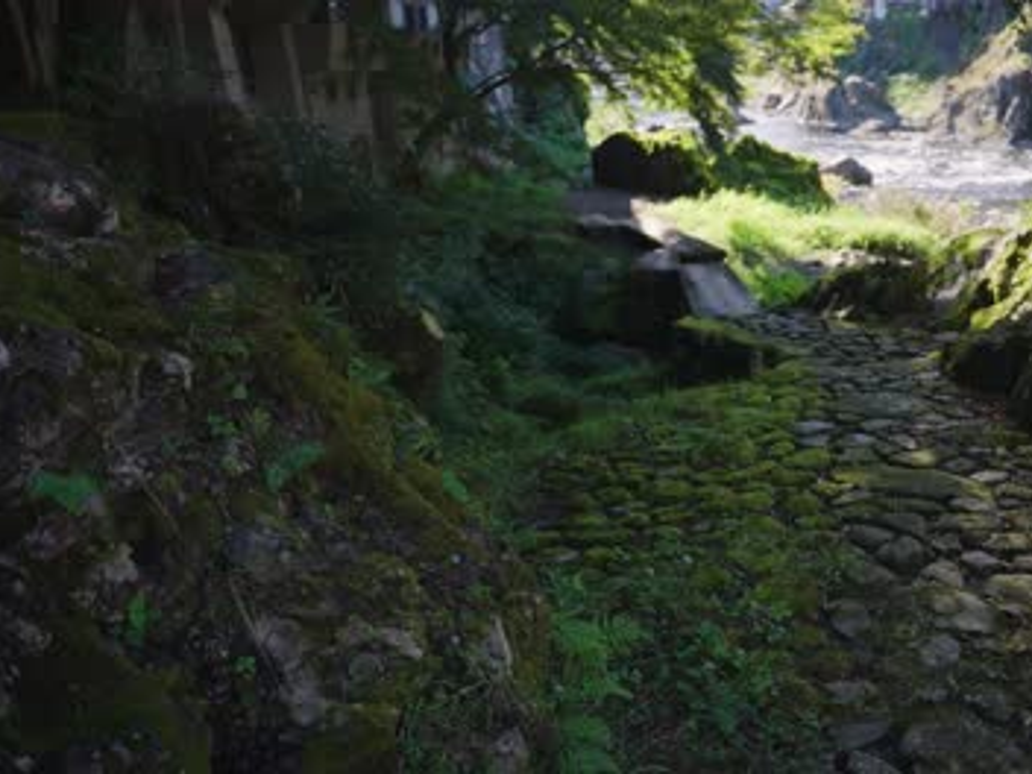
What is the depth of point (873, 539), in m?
5.203
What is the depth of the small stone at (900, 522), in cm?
535.7
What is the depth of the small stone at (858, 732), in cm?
364.3
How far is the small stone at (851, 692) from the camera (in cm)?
389.5
